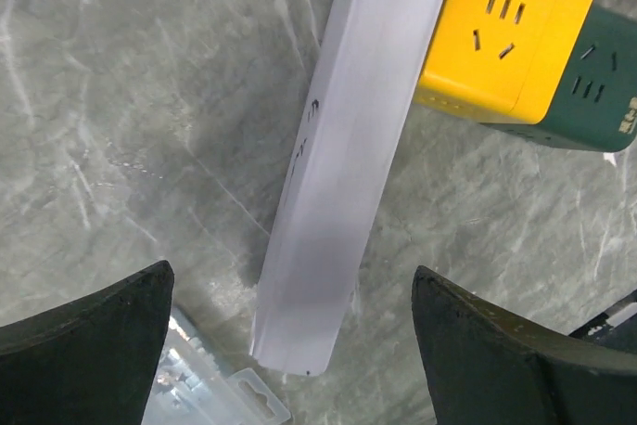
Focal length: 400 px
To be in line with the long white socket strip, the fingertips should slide 29 millimeters right.
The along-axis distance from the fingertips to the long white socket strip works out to 54 millimeters.
